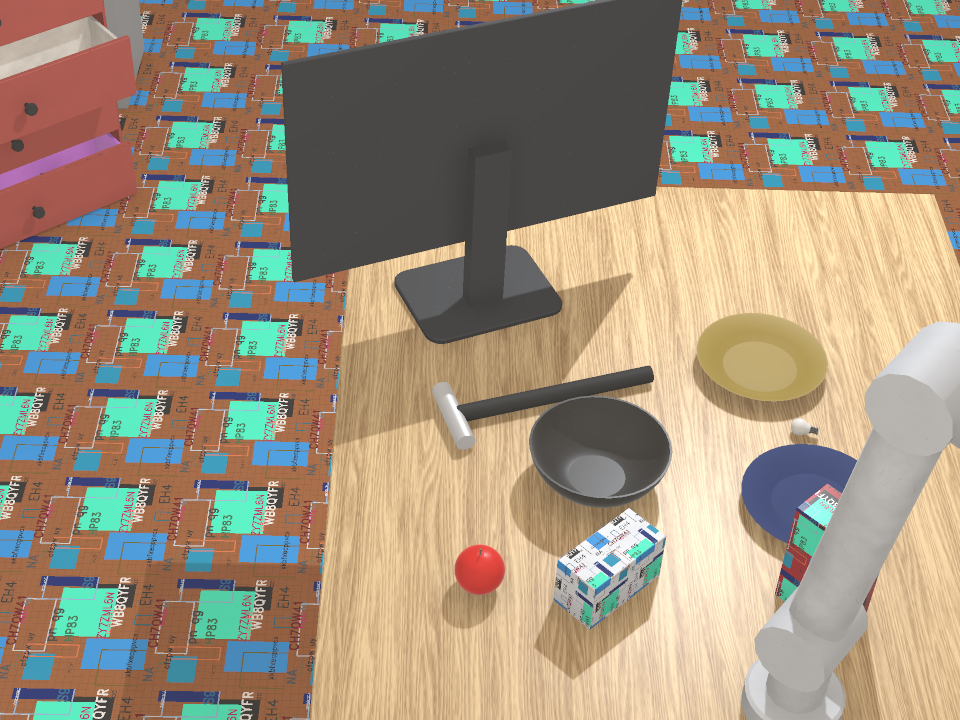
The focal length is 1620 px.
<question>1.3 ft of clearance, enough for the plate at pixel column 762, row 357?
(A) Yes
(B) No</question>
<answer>A</answer>
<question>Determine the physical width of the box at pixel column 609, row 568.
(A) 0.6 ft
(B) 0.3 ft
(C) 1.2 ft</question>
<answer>B</answer>
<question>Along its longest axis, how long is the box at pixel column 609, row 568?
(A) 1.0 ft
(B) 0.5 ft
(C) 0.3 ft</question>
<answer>B</answer>
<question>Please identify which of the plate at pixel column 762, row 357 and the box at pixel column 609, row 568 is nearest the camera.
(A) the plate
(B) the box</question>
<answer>B</answer>
